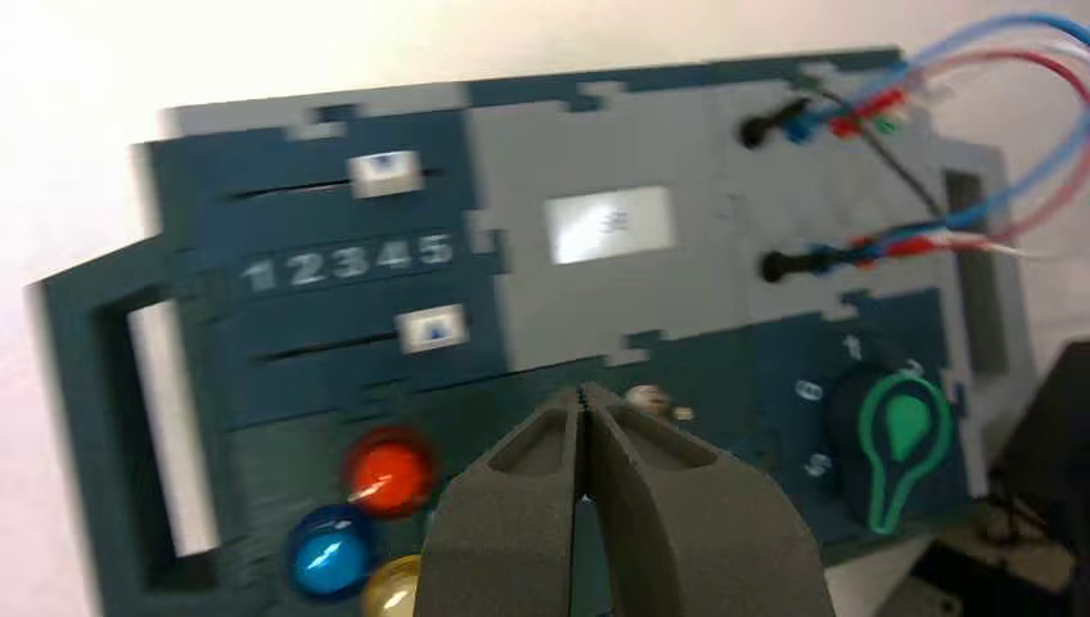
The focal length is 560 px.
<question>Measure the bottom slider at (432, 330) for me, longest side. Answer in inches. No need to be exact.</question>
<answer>Around 1in, longest side.</answer>
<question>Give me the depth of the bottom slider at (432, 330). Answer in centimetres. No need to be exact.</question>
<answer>The depth is 20cm.</answer>
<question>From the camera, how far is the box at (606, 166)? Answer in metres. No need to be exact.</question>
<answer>Approximately 0.21m.</answer>
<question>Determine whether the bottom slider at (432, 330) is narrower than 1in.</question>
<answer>Yes.</answer>
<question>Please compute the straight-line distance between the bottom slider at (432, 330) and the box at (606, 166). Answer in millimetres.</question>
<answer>Around 90mm, point to point.</answer>
